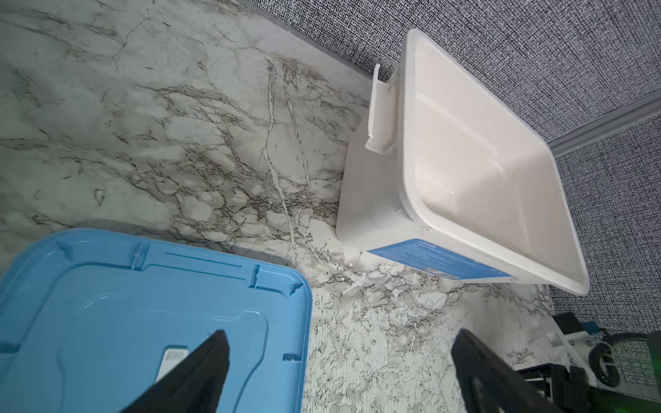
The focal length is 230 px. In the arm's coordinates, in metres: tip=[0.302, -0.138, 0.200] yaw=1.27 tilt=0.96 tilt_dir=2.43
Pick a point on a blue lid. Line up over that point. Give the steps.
Blue lid: pixel (106, 298)
Going straight down, the gripper lands at: (250, 324)
Gap right in the image ~ -0.121 m
Gap up in the image ~ 0.022 m
Image right, in the arm's axes = (cos(yaw), sin(yaw)) = (cos(1.27), sin(1.27)) = (0.296, 0.955)
Image up, in the arm's axes = (-sin(yaw), cos(yaw)) = (-0.955, 0.296)
Move = gap right * image right + gap up * image up = -0.121 * (0.296, 0.955) + 0.022 * (-0.955, 0.296) = (-0.057, -0.109) m
Goal = tip + move = (0.302, -0.138) + (-0.057, -0.109) = (0.245, -0.247) m
Length of the move = sqrt((-0.057)**2 + (-0.109)**2) = 0.123 m
Already lined up (within 0.02 m)? 0.123 >= 0.02, so no
